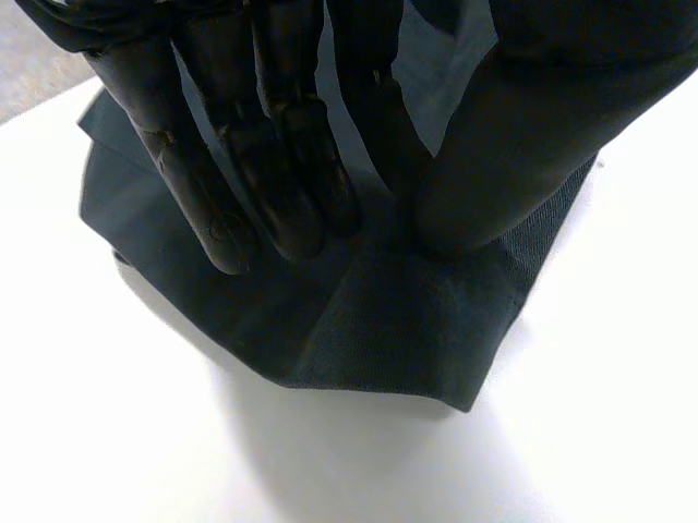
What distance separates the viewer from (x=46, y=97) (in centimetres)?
58.2

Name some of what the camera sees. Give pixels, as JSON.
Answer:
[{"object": "cloth", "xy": [382, 316]}]

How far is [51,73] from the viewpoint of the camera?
576mm

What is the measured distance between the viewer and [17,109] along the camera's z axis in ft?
1.866
